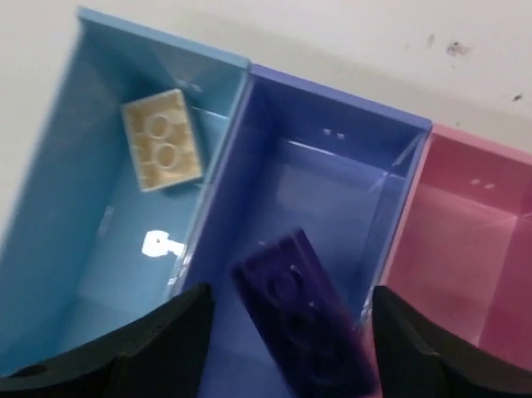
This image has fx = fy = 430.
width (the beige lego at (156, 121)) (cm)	3.2
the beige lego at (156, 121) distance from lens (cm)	21.8
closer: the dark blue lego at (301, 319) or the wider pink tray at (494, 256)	dark blue lego
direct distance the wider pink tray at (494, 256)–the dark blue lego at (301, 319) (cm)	13.8
